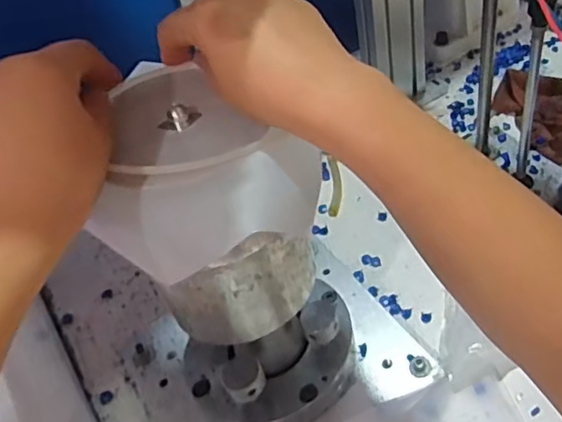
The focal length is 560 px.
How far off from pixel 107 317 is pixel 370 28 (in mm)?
426

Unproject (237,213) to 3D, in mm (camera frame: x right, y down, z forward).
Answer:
(-19, 0, 301)

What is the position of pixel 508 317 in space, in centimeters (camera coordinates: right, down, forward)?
(11.3, 5.4, 27.0)

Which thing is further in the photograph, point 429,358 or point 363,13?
point 363,13

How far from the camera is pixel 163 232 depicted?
12.21 inches

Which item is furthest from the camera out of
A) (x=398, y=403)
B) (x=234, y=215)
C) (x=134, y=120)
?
(x=398, y=403)

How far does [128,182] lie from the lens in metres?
0.32

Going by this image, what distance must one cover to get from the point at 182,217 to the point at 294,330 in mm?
225

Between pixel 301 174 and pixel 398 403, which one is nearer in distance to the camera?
pixel 301 174

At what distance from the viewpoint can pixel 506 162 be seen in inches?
25.23

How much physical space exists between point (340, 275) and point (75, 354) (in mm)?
257

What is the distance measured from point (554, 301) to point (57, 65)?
265mm

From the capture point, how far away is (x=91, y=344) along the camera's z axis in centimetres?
62.7

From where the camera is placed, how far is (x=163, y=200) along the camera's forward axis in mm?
312

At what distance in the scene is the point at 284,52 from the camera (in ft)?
0.96

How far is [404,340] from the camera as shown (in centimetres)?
53.3

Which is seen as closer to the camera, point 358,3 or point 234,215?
point 234,215

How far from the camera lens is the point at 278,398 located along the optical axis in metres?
0.52

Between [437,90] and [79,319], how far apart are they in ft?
1.70

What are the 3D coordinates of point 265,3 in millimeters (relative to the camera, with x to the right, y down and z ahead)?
(-8, -112, 305)

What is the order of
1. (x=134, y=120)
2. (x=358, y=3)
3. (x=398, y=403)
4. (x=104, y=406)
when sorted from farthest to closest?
(x=358, y=3) → (x=104, y=406) → (x=398, y=403) → (x=134, y=120)

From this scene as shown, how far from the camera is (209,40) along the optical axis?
1.009 ft

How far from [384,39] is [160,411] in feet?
1.52
